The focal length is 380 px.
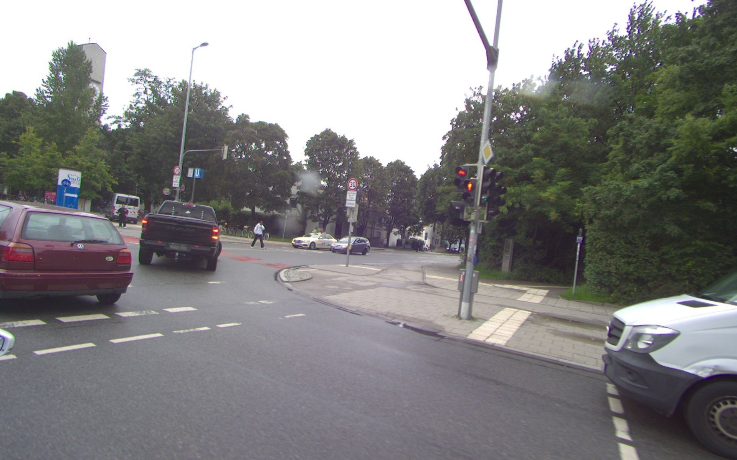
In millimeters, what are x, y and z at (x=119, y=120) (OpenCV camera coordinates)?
(-40916, -18884, 61835)

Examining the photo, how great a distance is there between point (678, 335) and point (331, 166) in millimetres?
40800

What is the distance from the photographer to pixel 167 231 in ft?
33.7

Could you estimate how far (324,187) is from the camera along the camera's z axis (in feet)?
150

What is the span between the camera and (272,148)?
39.6 m

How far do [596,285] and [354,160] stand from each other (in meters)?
35.8

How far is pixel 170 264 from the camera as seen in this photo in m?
11.7

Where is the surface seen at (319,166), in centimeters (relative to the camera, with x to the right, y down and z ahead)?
(-564, -795, 4249)

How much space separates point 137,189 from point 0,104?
4727cm

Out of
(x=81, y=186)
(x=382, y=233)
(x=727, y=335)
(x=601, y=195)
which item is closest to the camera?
(x=727, y=335)

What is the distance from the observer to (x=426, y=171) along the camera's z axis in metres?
25.8

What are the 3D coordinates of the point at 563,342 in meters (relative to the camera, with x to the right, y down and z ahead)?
(3.75, 1.90, 7.35)

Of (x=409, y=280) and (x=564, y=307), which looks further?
(x=409, y=280)

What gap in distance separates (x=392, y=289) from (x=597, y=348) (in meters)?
6.13

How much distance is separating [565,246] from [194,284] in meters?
20.4

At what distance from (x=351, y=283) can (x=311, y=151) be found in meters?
34.6

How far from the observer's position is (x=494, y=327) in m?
8.04

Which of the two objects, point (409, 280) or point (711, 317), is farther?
point (409, 280)

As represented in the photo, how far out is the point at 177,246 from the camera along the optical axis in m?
10.4

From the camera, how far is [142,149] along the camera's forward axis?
1555 inches

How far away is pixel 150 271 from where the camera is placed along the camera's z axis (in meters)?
9.94

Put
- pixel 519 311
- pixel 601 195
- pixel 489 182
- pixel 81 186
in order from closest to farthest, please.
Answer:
pixel 489 182
pixel 519 311
pixel 601 195
pixel 81 186

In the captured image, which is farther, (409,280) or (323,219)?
(323,219)
